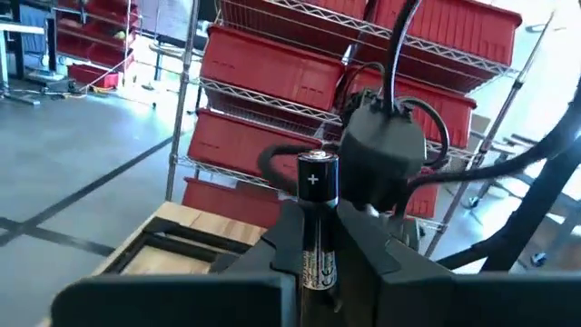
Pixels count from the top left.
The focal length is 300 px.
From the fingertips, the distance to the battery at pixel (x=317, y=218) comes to 1.0 cm.
